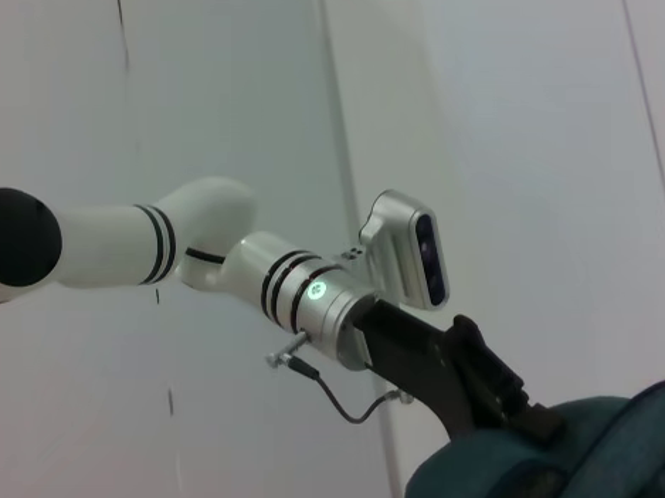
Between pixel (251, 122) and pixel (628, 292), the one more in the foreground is pixel (628, 292).
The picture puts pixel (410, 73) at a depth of 132 centimetres.
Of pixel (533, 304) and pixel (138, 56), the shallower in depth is pixel (533, 304).
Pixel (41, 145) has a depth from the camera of 156 centimetres.
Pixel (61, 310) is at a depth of 154 centimetres.
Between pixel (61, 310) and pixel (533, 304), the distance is 89 centimetres.
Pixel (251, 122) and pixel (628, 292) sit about 93 centimetres from each other.
